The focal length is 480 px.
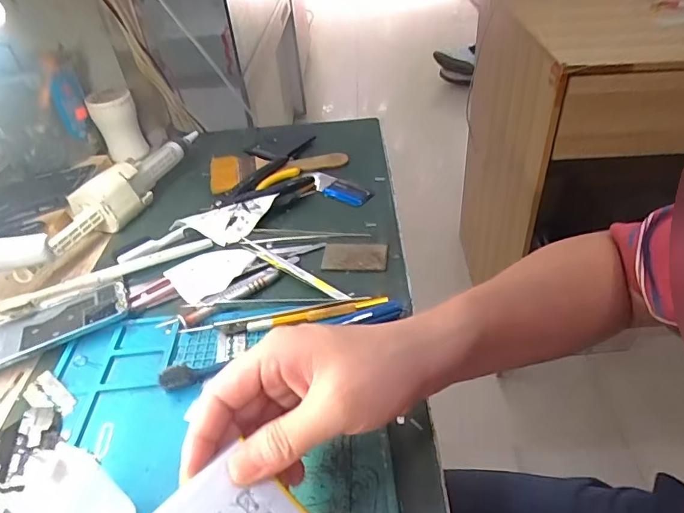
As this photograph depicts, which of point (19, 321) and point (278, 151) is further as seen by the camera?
point (278, 151)

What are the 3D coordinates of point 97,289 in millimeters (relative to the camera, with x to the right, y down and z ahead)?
(-224, 31, 445)

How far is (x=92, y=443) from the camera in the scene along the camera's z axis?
0.323m

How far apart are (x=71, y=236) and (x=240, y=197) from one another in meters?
0.166

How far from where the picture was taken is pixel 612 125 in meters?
0.771

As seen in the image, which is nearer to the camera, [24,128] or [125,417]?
[125,417]

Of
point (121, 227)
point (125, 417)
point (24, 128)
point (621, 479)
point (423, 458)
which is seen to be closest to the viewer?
point (423, 458)

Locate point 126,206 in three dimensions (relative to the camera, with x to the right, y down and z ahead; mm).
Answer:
(-229, -53, 514)

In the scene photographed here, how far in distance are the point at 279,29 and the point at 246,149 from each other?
1.678 m

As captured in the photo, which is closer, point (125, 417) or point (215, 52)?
point (125, 417)

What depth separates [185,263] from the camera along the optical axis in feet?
1.465

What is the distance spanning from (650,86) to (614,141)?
0.312 feet

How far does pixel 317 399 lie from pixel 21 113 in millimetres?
536

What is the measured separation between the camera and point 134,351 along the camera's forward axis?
383mm

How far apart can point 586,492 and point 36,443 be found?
1.724ft

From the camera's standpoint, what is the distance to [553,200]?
1.527m

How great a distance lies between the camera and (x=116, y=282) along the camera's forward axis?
447mm

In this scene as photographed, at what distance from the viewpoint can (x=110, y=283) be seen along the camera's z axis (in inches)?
17.60

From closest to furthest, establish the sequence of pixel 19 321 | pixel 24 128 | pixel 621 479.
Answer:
pixel 19 321, pixel 24 128, pixel 621 479

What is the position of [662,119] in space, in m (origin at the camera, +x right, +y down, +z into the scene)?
(0.521, -0.223, 0.761)

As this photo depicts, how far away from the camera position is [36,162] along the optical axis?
23.12 inches

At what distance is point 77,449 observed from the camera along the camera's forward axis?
1.043 ft

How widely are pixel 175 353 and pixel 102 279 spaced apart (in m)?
0.121
